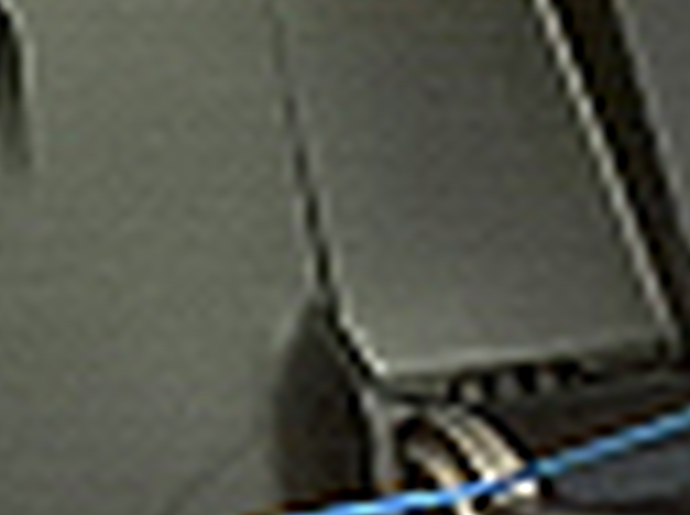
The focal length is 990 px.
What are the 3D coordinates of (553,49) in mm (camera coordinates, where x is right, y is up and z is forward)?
(113, 116, 564)

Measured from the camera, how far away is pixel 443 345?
488 millimetres

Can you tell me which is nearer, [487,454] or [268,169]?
[487,454]

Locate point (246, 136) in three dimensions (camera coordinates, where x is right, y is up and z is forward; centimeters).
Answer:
(-4.7, 5.6, 46.1)

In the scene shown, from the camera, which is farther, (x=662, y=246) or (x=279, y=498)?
(x=662, y=246)

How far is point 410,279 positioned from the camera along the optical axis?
495 mm

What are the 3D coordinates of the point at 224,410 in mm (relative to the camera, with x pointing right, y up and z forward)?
(-52, -65, 426)

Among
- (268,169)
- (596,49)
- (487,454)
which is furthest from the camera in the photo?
(596,49)

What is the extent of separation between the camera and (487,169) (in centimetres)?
53.0

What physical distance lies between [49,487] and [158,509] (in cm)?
4.6

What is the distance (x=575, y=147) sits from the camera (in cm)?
55.1

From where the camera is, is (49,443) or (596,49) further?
(596,49)

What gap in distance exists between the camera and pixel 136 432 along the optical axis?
1.359ft

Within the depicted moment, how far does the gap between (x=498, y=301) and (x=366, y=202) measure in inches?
3.15

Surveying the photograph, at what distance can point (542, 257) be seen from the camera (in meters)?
0.525

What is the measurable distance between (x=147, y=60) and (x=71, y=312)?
0.125m

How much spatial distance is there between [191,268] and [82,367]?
0.210ft

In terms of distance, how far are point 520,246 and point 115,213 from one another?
209 mm

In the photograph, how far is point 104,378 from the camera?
1.364ft

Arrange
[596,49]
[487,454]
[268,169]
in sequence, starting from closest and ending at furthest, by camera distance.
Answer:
[487,454] → [268,169] → [596,49]

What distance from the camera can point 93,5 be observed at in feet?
1.494

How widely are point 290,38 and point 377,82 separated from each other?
51 millimetres

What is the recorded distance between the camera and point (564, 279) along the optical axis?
526 mm
